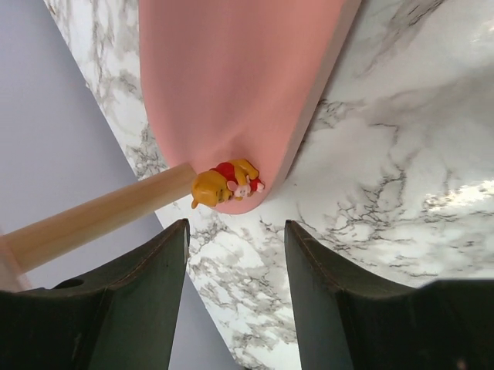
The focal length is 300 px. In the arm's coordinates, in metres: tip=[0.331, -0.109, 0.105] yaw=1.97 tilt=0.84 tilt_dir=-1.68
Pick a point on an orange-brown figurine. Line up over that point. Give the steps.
Orange-brown figurine: pixel (234, 179)
Where the gripper would land: (336, 166)
Gap right in the image ≈ -0.051 m
Gap up in the image ≈ -0.009 m
Image right, in the arm's axes = (cos(yaw), sin(yaw)) = (cos(1.97), sin(1.97)) = (-0.389, 0.921)
Image up, in the arm's axes = (-sin(yaw), cos(yaw)) = (-0.921, -0.389)
Move = gap right × image right + gap up × image up = -0.051 × (-0.389, 0.921) + (-0.009) × (-0.921, -0.389) = (0.028, -0.043) m
Target = tip + move = (0.331, -0.109) + (0.028, -0.043) = (0.359, -0.152) m
Length of the move = √(0.028² + (-0.043)²) = 0.051 m
Lined up before moving (within 0.02 m)? 0.051 ≥ 0.02, so no
